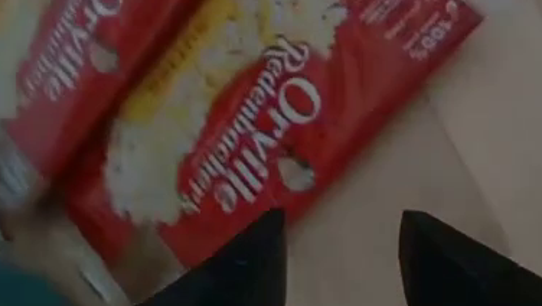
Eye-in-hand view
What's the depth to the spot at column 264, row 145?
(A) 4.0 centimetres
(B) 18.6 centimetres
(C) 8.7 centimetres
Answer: B
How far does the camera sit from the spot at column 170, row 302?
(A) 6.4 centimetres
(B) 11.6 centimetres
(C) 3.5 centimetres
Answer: A
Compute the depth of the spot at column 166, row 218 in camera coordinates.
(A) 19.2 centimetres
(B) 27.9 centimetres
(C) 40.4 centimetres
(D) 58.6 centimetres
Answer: A
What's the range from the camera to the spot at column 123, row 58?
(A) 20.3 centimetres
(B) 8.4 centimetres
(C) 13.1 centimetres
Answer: A
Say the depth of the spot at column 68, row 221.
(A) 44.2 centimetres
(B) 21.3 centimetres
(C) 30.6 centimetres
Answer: B
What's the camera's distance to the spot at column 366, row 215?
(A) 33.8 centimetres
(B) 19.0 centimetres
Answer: B
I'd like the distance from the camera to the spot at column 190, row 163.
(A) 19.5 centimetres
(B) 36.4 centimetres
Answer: A
